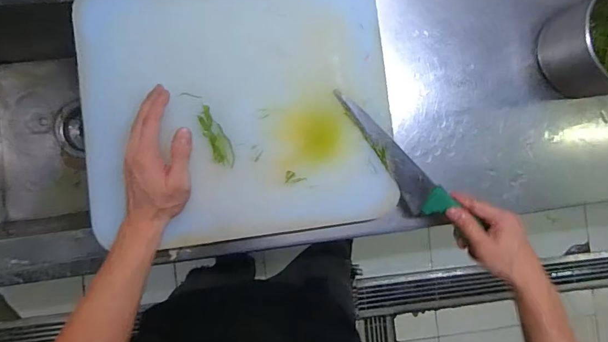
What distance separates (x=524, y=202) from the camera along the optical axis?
58.8 cm

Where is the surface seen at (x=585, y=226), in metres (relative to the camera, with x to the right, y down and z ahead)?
(1.001, 0.192, 1.450)

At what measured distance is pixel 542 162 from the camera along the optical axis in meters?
0.591

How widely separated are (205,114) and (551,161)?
50.0cm

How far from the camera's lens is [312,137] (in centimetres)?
52.2

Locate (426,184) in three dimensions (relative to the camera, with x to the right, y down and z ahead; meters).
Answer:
(0.163, 0.016, 0.534)

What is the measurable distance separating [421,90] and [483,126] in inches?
4.20

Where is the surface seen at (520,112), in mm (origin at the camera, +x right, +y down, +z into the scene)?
(315, -88, 579)

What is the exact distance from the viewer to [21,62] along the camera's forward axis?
30.27 inches

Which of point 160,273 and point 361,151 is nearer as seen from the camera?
point 361,151

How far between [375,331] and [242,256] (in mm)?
578

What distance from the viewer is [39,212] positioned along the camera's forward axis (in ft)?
2.555

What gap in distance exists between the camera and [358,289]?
1444mm

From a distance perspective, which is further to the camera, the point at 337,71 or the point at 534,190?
the point at 534,190

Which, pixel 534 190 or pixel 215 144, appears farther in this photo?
pixel 534 190

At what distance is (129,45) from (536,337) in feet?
1.913

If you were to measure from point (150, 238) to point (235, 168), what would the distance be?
0.442 ft

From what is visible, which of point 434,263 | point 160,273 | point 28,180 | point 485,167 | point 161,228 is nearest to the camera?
point 161,228

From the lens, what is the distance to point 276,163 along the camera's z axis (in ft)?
1.702

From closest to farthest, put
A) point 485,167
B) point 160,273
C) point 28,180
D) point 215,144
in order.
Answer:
point 215,144, point 485,167, point 28,180, point 160,273

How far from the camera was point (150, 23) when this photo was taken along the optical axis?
0.496 m

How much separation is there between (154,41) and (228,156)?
0.176 meters

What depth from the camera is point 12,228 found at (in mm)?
742
